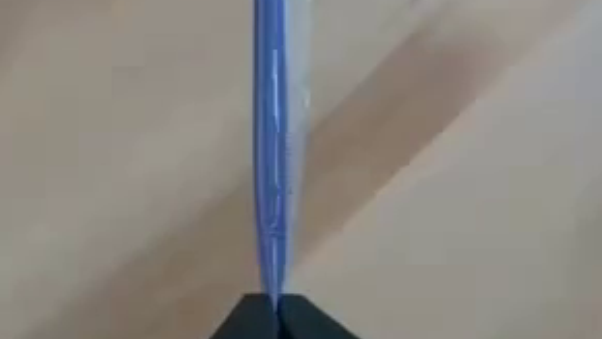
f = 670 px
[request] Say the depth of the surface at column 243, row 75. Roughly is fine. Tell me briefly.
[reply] It's roughly 19 centimetres from the lens.
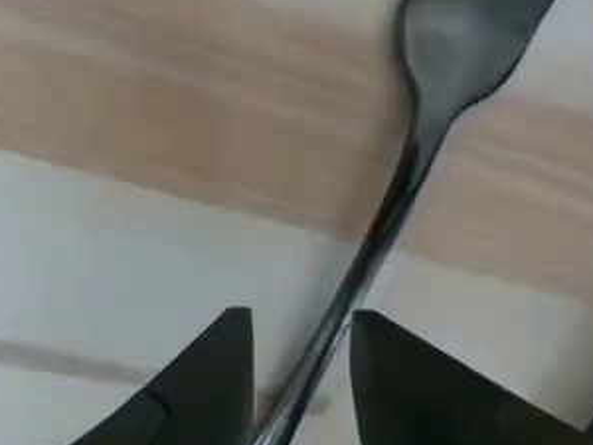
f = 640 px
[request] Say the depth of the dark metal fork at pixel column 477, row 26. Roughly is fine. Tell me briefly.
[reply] It's roughly 11 centimetres from the lens.
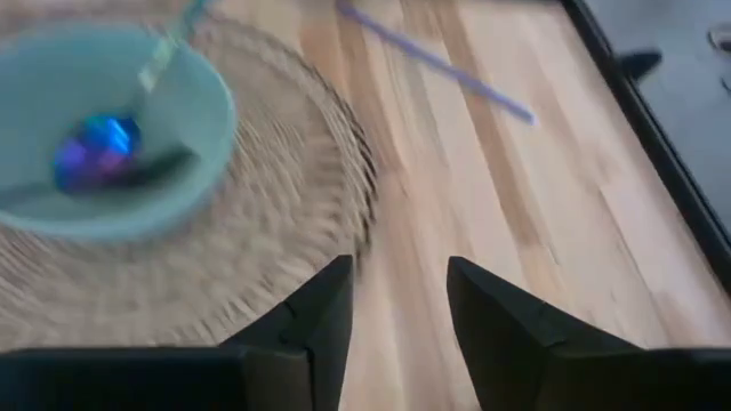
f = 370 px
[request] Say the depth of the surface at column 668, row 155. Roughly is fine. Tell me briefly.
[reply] It's roughly 43 centimetres from the lens.
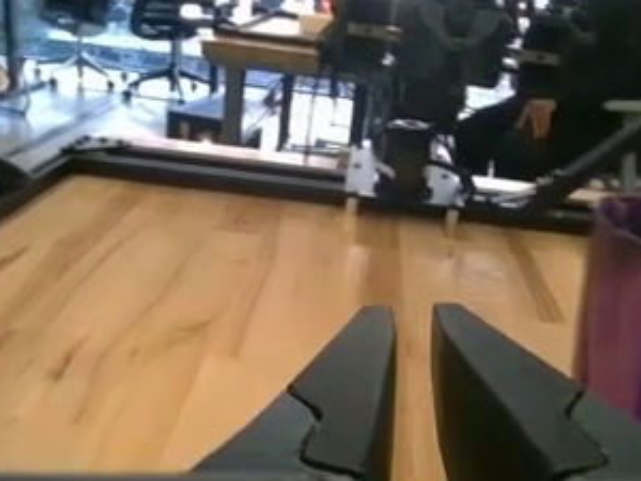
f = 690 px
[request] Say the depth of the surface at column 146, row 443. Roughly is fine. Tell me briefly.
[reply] It's roughly 38 centimetres from the lens.
